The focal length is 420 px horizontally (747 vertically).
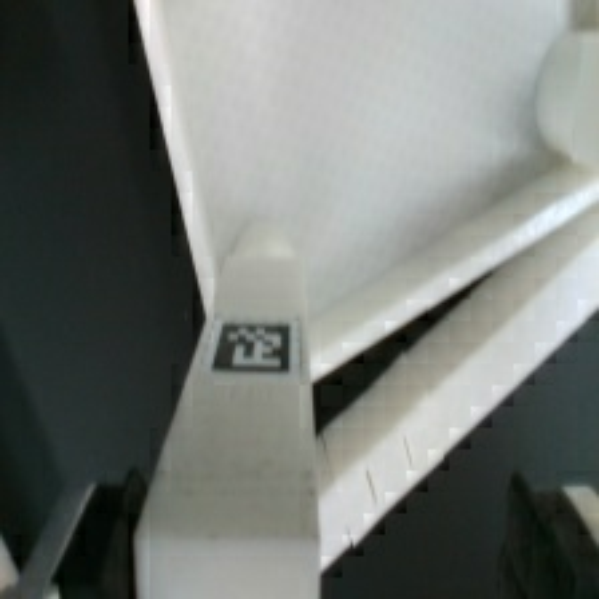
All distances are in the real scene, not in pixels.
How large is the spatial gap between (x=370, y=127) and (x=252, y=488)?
14.4 centimetres

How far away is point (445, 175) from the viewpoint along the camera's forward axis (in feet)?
0.69

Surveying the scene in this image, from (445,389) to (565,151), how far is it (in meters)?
0.08

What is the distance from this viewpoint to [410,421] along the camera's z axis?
0.20 metres

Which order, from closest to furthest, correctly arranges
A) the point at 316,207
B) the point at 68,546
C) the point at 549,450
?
the point at 68,546
the point at 316,207
the point at 549,450

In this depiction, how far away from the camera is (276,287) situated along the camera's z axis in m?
0.13

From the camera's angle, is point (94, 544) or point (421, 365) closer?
point (94, 544)

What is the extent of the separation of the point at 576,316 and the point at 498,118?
0.07 m

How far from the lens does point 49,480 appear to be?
203 millimetres

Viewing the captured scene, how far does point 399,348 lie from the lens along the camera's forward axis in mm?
223

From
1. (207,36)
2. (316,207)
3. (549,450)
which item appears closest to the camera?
(207,36)

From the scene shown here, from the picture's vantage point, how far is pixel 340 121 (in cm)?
19.9

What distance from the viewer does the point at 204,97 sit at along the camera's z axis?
0.613ft

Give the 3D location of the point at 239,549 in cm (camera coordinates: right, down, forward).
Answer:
(-1.1, 2.5, 7.4)

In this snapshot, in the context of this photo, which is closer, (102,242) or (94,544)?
(94,544)

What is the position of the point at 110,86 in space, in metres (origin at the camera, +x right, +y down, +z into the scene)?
(-0.082, -0.050, 0.180)

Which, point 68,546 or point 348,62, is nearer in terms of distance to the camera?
point 68,546

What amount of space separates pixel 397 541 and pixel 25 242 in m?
0.21

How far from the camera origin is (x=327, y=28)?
191 mm

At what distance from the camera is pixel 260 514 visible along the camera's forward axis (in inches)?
3.03

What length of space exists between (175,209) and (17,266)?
0.225 feet

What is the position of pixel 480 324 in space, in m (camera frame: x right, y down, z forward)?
(0.087, 0.008, 0.208)

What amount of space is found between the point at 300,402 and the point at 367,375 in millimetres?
141
